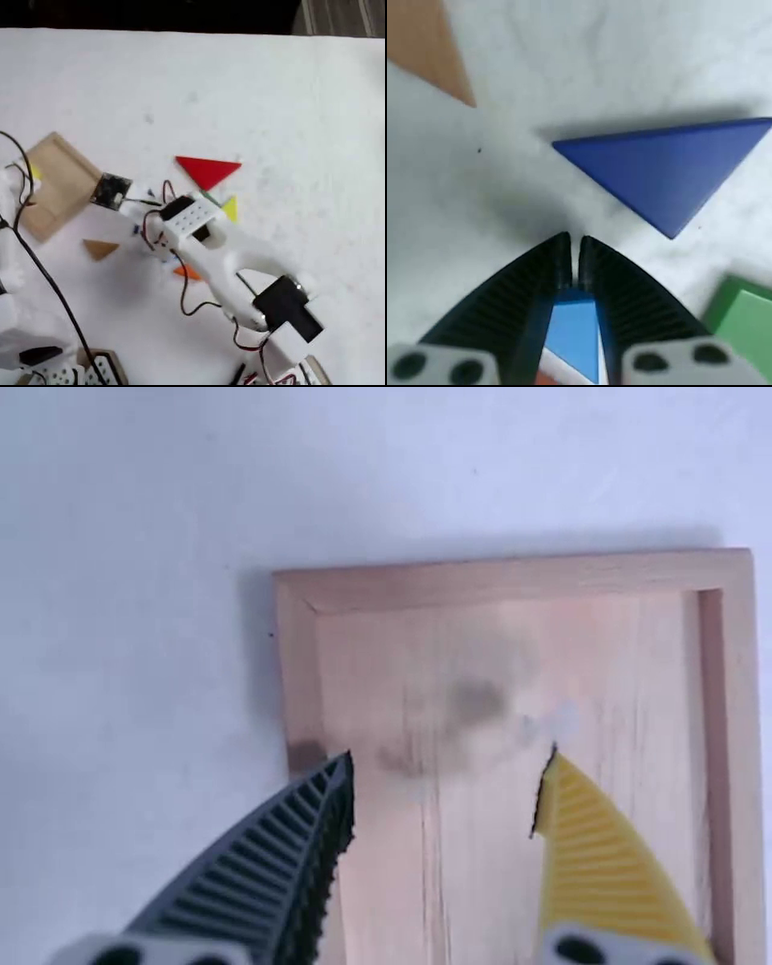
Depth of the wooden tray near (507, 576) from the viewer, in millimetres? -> 133 mm.
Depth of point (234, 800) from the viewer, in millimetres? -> 132 mm.
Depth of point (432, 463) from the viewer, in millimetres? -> 134 mm.
